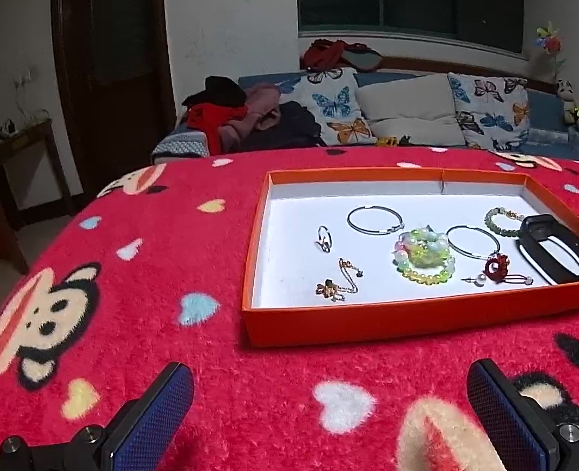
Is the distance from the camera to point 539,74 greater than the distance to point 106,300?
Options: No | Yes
Yes
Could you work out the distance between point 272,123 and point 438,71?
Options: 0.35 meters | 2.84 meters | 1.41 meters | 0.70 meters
1.41 meters
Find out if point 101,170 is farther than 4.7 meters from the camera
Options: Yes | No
No
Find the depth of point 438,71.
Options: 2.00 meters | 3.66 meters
2.00 meters
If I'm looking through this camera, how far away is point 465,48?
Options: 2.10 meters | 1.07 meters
2.10 meters
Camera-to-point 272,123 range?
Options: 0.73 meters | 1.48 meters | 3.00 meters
1.48 meters
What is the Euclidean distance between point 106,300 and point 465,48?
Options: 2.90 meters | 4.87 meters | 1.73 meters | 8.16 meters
2.90 meters
